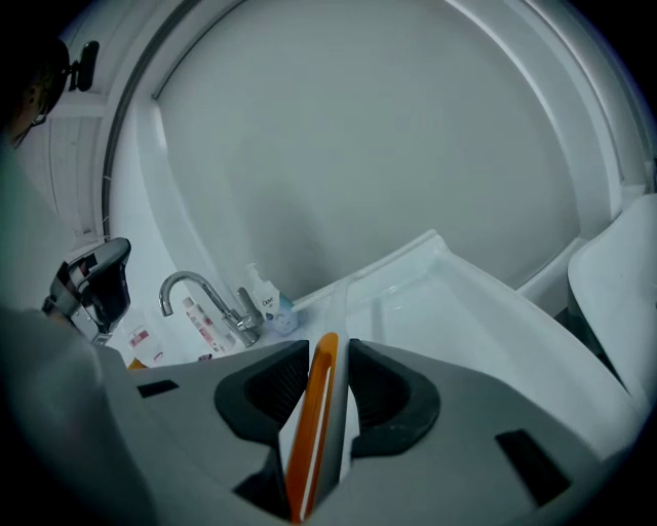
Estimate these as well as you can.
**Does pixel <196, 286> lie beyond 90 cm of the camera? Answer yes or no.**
no

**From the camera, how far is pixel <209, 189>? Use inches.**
roughly 18.7 in

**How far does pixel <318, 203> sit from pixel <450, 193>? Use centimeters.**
roughly 35.3 cm

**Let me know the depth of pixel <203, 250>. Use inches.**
roughly 22.5 in

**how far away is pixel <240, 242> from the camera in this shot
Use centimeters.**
roughly 51.2 cm

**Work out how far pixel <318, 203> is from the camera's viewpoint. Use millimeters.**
roughly 410 mm

